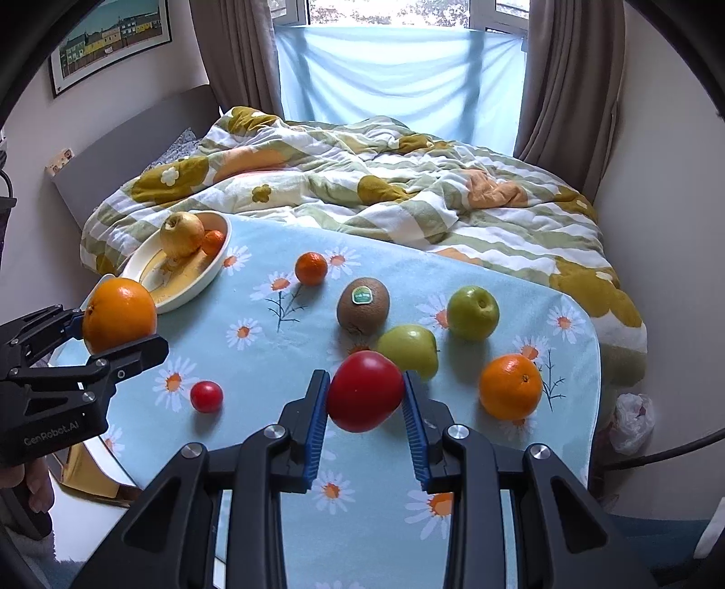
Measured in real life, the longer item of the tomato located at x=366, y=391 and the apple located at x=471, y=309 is the apple.
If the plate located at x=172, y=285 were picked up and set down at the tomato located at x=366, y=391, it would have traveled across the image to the right.
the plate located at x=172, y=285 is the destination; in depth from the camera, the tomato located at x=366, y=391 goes farther
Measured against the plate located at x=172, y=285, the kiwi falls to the right in the image.
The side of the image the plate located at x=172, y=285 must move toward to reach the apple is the right.
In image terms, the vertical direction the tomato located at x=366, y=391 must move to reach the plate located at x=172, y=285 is up.
